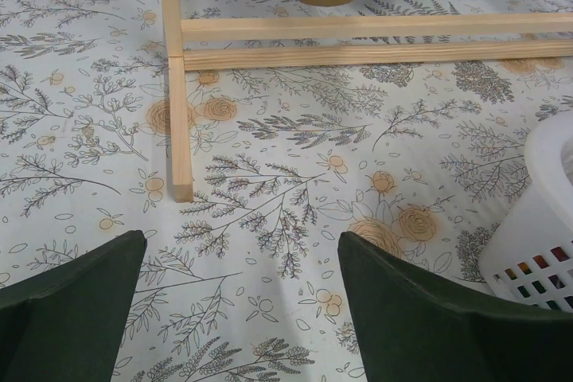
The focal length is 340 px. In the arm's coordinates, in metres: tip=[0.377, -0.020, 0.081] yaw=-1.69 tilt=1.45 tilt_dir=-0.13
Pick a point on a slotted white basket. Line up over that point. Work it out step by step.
Slotted white basket: at (532, 254)
Where the gripper would land: (234, 289)
Offset right in the picture ≈ 0.152 m
Offset up in the picture ≈ 0.005 m
Picture right, in the arm's axes = (cos(yaw), sin(yaw)) = (cos(-1.69), sin(-1.69)) = (-0.119, -0.993)
Picture up, in the arm's axes = (-sin(yaw), cos(yaw)) = (0.993, -0.119)
Move = offset right × picture right + offset up × picture up = 0.152 × (-0.119, -0.993) + 0.005 × (0.993, -0.119) = (-0.013, -0.152) m
Target = tip + move = (0.377, -0.020) + (-0.013, -0.152) = (0.364, -0.172) m
Distance to move = √((-0.013)² + (-0.152)²) = 0.153 m
Lined up before the move (within 0.02 m)? 0.153 ≥ 0.02, so no
